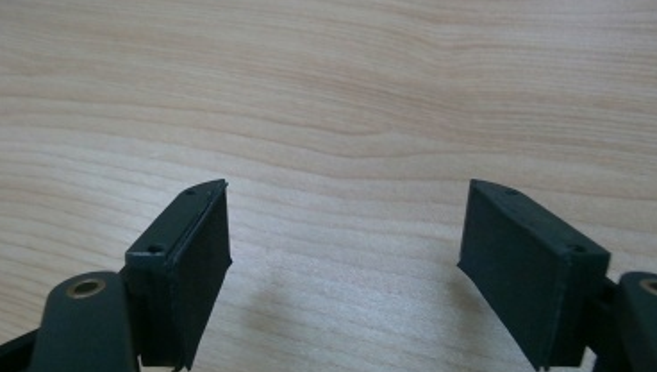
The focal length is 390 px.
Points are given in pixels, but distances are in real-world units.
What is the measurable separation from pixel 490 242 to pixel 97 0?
0.738 ft

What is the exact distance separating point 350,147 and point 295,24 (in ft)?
0.240

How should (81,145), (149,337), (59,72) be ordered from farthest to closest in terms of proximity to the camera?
(59,72), (81,145), (149,337)

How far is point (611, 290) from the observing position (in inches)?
2.75

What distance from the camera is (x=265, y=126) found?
0.489 ft

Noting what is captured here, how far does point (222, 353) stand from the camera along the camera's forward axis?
0.364ft

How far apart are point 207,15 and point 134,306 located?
16.0cm

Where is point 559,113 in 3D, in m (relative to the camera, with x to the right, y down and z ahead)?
(0.082, -0.026, 0.141)

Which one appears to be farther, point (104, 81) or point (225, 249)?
point (104, 81)

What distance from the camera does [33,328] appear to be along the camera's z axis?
4.67 inches

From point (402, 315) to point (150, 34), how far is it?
0.168 m

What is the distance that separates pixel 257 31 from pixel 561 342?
0.162 metres

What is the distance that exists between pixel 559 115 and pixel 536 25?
1.83 inches

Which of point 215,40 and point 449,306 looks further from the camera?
point 215,40

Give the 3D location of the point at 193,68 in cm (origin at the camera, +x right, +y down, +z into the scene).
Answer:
(-5.9, -5.2, 16.7)

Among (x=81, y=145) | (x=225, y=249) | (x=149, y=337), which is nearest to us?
(x=149, y=337)

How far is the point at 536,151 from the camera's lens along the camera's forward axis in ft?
0.441

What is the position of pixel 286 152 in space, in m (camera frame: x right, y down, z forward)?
(-0.016, -0.012, 0.142)

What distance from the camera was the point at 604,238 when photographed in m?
0.118

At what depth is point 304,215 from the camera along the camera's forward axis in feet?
0.425

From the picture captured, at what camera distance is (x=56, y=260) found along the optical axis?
12.9 centimetres

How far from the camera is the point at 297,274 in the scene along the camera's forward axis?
0.395ft
